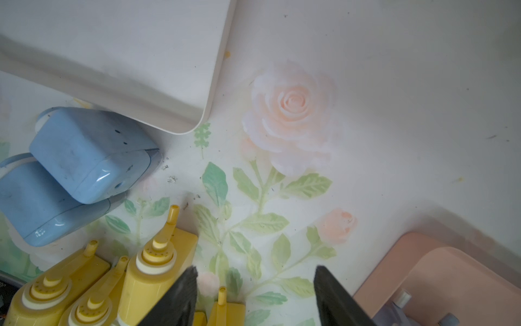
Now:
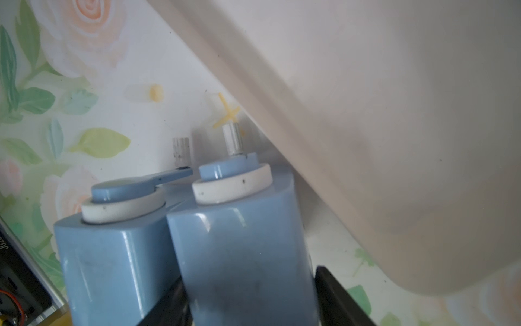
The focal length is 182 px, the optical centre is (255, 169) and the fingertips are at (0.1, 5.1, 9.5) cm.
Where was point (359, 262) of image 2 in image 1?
[200, 148]
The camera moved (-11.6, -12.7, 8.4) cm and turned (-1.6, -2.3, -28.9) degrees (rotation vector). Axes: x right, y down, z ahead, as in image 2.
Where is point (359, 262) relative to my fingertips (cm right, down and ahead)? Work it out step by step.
Match in image 1: (200, 148)
Lens distortion: small
Corrected for the turn = (200, 148) rotated by (1.6, 2.3, 28.9) degrees = (225, 121)
Parallax in y = 121 - 262 = -141 px
Pixels from centre = 121 - 169 = -48 px
Depth = (focal length * move down - pixels from centre * move ahead) / parallax = (182 * (-12.7) - (-48) * 8.4) / (-141) = (-2311.4 - (-403.2)) / (-141) = -1908.2 / (-141) = 13.5 cm
Right of the camera ~ 7.7 cm
Down from the camera ~ 6.5 cm
Offset = (right, down, depth) - fingertips = (7.7, 6.5, 13.5) - (0.1, 5.1, 9.5) = (7.6, 1.4, 4.0) cm
Between the fingers? no
